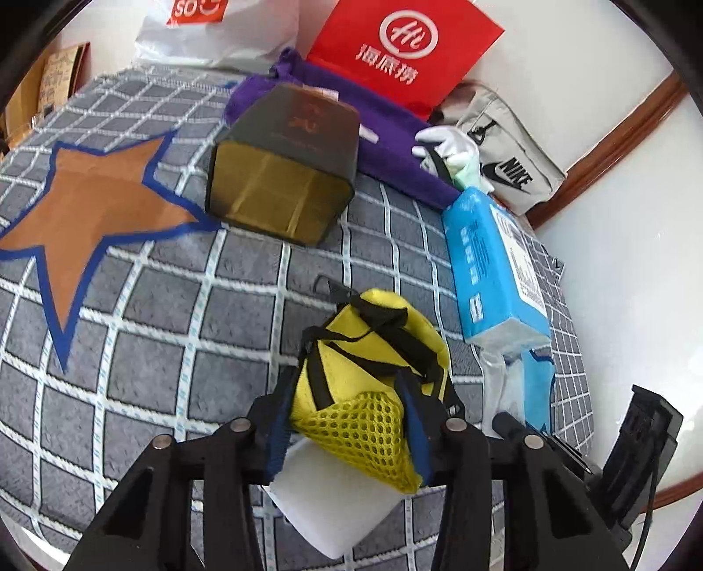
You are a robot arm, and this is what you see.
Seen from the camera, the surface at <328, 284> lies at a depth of 16.9 cm.
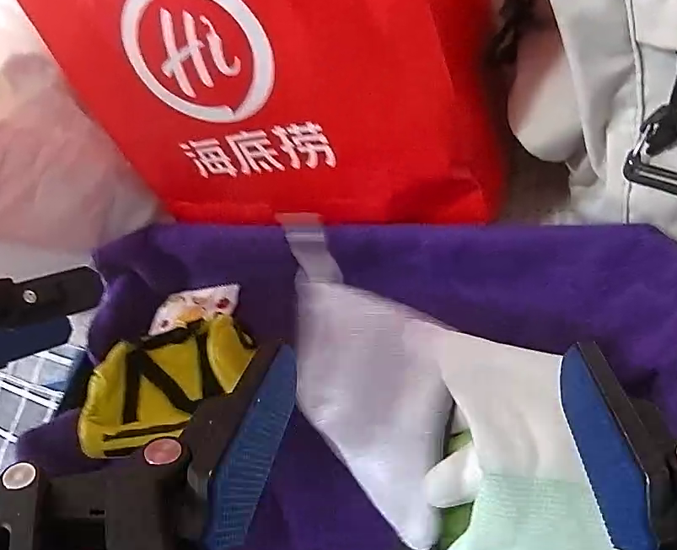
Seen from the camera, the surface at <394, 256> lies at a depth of 27.5 cm.
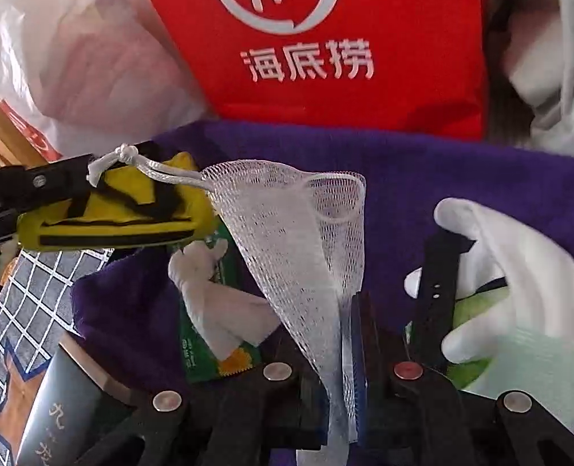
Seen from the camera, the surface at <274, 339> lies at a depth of 20.3 cm.
